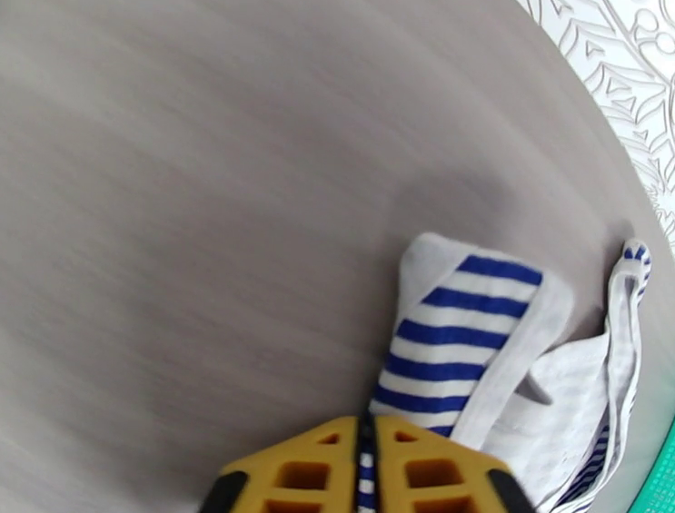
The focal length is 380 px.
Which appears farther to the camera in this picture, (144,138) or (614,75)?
(614,75)

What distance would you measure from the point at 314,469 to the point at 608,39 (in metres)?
0.203

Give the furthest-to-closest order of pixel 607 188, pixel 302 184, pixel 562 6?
pixel 607 188 > pixel 562 6 > pixel 302 184

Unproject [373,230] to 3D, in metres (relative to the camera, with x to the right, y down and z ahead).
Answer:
(0.009, -0.007, 0.095)

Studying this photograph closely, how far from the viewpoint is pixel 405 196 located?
0.324 feet

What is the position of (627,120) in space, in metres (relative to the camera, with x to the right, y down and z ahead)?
(0.165, -0.078, 0.157)

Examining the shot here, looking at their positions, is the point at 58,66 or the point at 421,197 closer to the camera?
the point at 58,66

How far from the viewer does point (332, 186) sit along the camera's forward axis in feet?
0.293

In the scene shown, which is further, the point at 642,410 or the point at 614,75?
the point at 642,410

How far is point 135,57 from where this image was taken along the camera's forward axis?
0.216ft

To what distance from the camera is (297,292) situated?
87 mm

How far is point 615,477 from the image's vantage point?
23.5 cm

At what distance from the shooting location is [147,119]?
6.9 cm

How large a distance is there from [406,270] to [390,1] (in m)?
0.080

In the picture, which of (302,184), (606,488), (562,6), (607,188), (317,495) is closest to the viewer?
(317,495)

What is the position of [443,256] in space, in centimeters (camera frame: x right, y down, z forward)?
(2.6, 0.0, 9.0)

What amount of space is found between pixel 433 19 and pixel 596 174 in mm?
114

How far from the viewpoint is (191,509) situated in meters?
0.076

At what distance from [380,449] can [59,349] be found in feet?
0.236

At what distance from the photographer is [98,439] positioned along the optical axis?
0.216 ft

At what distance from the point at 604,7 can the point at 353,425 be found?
18.8 centimetres

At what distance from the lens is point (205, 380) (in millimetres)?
78

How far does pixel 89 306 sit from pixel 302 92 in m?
0.068
